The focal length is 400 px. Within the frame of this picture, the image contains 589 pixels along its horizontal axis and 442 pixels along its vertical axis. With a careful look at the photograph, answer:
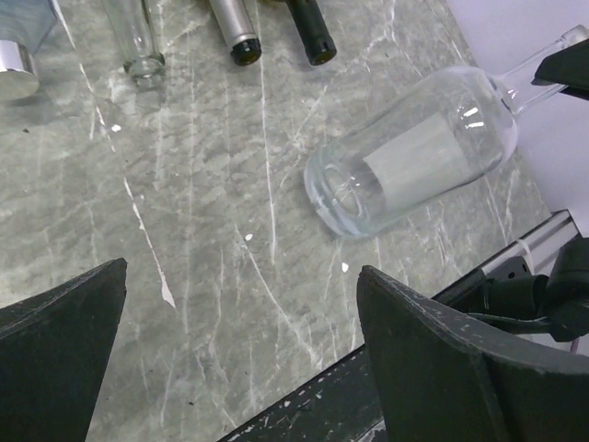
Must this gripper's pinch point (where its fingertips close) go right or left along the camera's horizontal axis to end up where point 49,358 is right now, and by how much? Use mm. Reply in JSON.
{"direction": "left", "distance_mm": 36}

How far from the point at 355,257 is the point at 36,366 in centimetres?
35.0

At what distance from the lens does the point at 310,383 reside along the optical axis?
13.49 inches

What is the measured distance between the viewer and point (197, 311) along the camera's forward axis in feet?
1.005

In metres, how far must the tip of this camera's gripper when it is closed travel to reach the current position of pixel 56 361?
0.070

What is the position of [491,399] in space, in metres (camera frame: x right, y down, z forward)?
(0.034, 0.031, 0.072)

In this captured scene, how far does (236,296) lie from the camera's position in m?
0.328

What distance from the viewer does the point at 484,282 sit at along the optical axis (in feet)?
1.624

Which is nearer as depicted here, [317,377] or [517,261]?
[317,377]

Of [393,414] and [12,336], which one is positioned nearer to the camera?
[12,336]

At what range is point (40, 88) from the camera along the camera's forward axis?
0.939 ft

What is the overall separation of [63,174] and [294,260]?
20.5 cm

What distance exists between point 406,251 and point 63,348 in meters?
0.402

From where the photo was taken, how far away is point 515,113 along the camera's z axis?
0.306 m

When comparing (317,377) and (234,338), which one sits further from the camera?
(317,377)

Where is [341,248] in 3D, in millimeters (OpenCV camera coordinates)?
(46, 27, 404)

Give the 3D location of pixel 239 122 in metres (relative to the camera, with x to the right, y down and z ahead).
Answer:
(-0.053, -0.095, 0.379)

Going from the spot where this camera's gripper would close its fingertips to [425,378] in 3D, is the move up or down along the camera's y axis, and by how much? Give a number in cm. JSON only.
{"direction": "down", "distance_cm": 1.9}

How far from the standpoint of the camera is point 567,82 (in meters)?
0.276

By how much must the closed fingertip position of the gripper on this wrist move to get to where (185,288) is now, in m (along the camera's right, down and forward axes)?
(-0.066, 0.035, 0.158)

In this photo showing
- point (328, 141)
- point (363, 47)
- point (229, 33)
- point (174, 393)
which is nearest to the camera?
point (174, 393)

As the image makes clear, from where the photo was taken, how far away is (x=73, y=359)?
100mm

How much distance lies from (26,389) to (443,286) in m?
0.453

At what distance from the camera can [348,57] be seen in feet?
1.626

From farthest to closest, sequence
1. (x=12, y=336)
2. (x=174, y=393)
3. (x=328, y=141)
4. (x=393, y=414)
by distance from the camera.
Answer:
(x=328, y=141) → (x=174, y=393) → (x=393, y=414) → (x=12, y=336)

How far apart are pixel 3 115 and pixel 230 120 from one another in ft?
0.607

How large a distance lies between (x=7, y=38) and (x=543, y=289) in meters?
0.524
